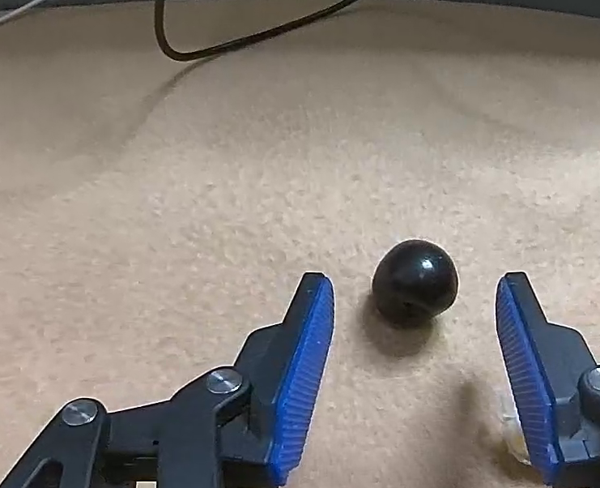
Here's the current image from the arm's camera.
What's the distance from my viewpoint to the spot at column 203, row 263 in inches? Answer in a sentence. The camera is 6.0 inches from the spot at column 203, row 263.
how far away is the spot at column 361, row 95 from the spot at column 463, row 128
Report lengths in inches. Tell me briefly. Somewhere around 1.7 inches.
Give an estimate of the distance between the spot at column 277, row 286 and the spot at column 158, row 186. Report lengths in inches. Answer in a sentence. It comes to 2.2 inches.
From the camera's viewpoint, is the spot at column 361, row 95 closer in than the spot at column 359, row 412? No.
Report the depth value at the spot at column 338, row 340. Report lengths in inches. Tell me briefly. About 5.5 inches from the camera.
